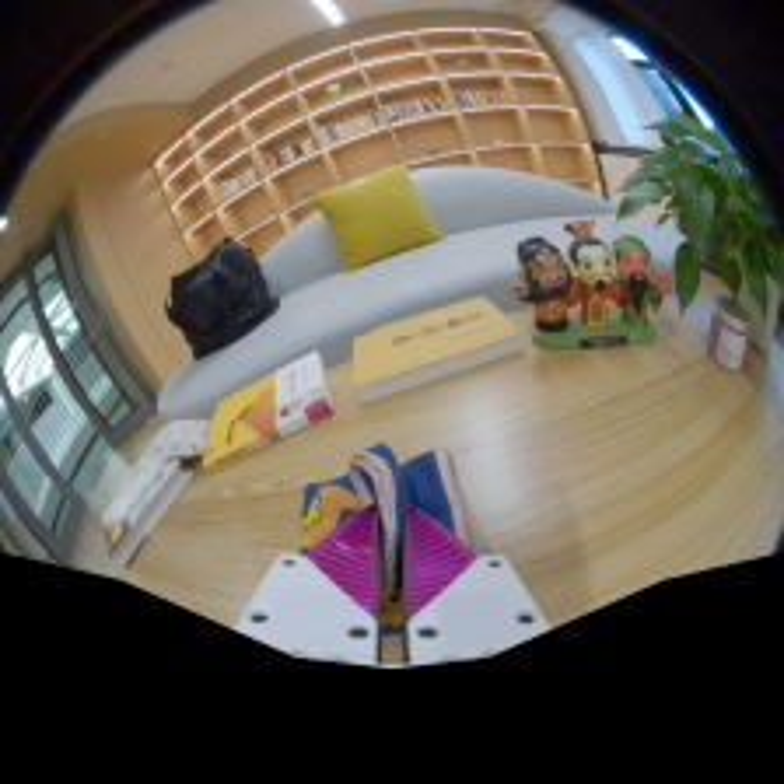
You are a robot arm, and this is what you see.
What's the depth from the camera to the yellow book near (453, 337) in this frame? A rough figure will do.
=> The depth is 36 centimeters.
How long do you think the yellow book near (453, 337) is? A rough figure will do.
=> Around 21 centimeters, longest side.
